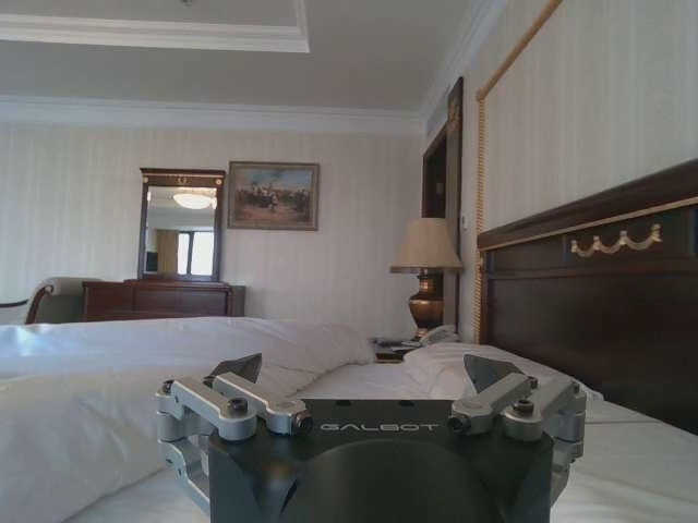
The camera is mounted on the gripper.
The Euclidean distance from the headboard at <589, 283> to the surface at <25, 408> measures 129.3 cm.
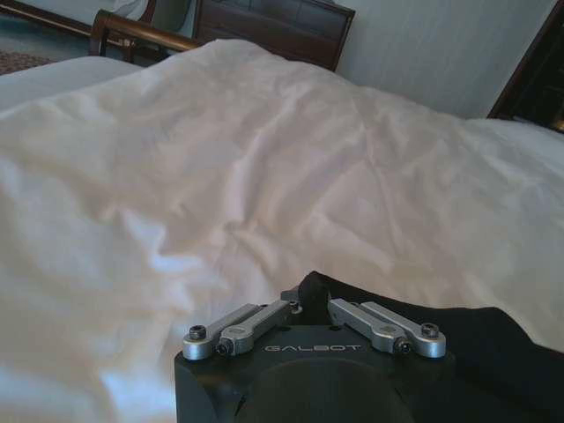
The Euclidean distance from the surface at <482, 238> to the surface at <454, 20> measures 311.4 cm.
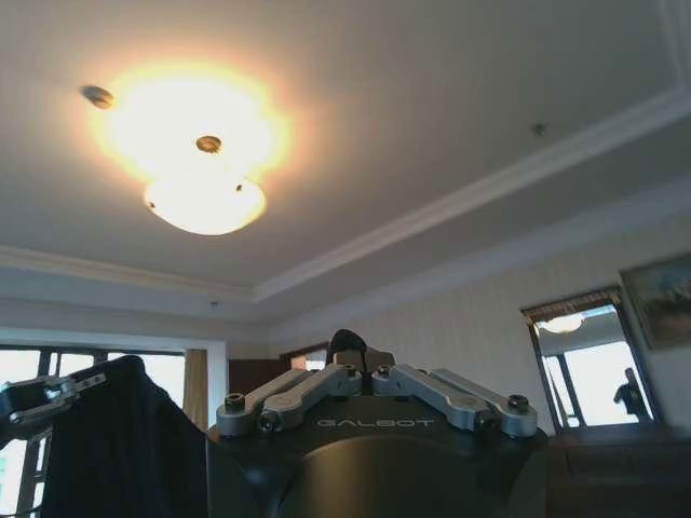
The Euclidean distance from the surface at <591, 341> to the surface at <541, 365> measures 36.0 cm.
